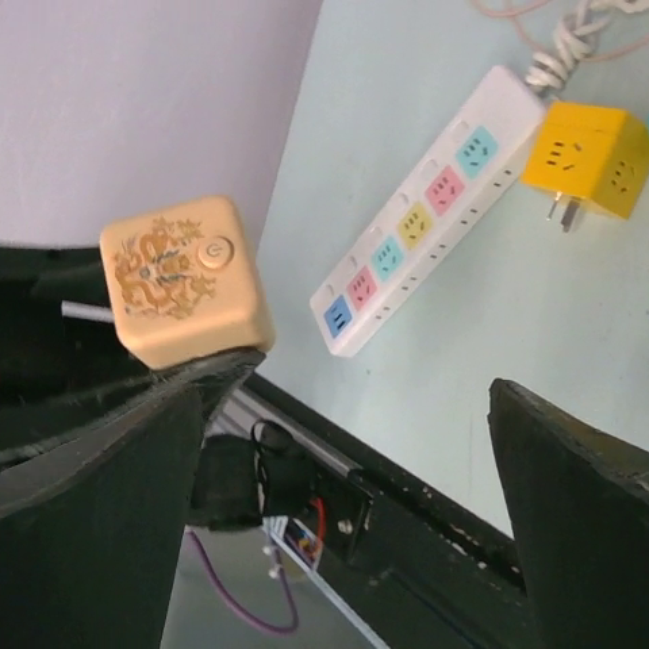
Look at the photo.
Which side of the yellow adapter, left or right from the camera's view, is farther from the white power strip for a hand to reach in?

right

After a left-right flip of the image, is the yellow adapter to the right or left of the white power strip?

left

